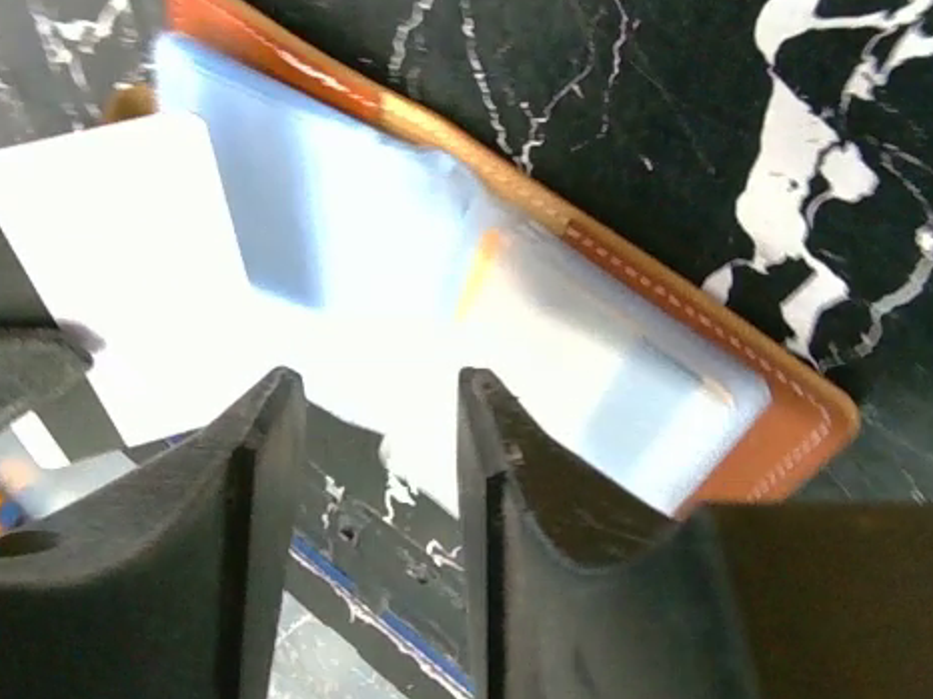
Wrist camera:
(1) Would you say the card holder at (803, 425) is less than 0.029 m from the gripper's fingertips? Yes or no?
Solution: no
